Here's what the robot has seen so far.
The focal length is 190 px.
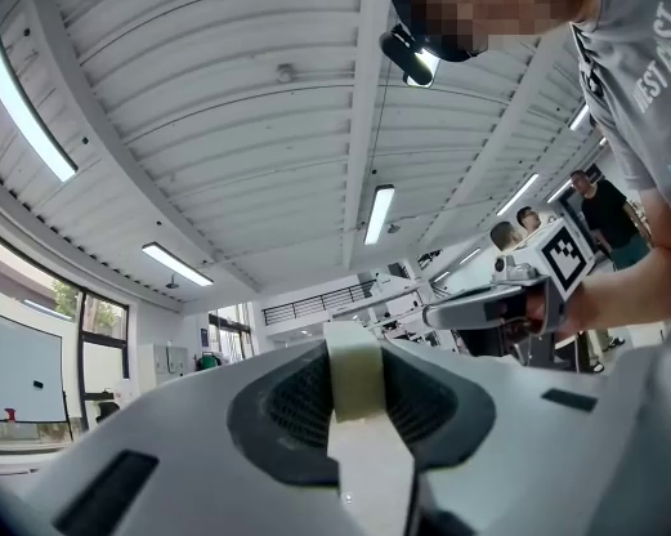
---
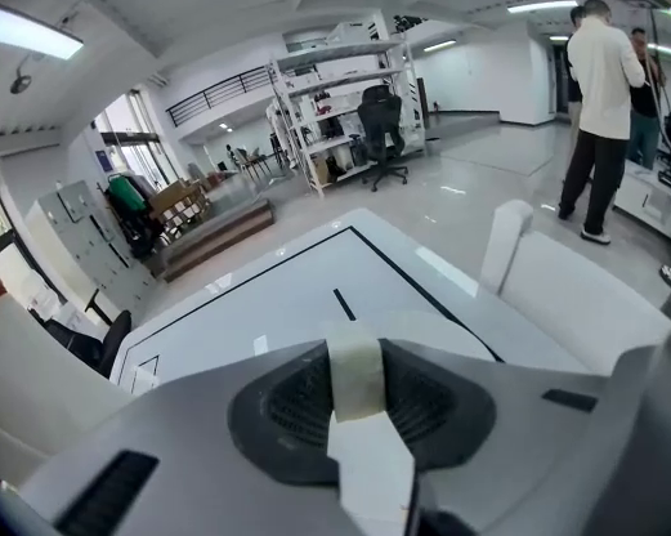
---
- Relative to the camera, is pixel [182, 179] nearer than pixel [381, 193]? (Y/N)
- N.
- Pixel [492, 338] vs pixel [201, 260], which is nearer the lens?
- Pixel [492, 338].
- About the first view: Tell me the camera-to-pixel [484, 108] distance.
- 1.4 m.
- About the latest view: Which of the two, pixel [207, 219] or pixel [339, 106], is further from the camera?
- Pixel [207, 219].
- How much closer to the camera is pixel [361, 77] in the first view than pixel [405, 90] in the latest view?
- 1.4 m.
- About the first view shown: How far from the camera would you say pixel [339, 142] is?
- 1.6 m.
